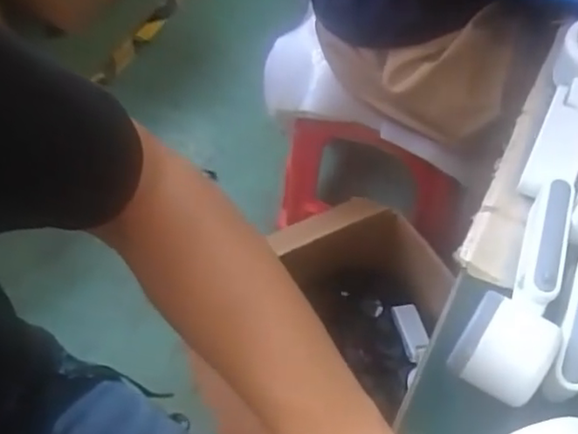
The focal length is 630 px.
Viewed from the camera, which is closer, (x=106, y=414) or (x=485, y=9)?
(x=106, y=414)

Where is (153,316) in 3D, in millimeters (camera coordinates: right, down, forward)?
(-268, 202, 1291)

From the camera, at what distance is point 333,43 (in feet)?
2.52

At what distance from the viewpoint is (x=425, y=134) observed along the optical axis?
0.80m

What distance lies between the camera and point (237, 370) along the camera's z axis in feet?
1.16

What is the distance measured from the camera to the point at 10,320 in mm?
535

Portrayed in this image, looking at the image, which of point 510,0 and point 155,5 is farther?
point 155,5

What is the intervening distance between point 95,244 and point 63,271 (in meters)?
0.08

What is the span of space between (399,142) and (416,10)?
8.78 inches

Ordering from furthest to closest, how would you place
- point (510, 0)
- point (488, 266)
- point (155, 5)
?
point (155, 5) → point (510, 0) → point (488, 266)

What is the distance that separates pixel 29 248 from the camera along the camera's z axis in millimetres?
1290

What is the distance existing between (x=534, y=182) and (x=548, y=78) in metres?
0.11

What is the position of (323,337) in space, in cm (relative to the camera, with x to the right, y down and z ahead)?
(2.1, 7.1, 36.2)

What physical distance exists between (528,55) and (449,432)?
0.46m

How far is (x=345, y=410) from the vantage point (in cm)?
33.2

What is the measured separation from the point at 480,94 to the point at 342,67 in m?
0.17

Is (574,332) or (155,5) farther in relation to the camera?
(155,5)

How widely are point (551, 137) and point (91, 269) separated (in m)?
1.02

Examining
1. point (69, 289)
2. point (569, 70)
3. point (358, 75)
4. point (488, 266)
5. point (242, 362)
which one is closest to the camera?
point (242, 362)

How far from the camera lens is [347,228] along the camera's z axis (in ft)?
3.20

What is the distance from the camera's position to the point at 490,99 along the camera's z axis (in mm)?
725

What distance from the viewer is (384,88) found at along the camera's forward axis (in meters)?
0.75

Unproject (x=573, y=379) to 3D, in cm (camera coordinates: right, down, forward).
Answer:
(17.1, 9.8, 35.4)
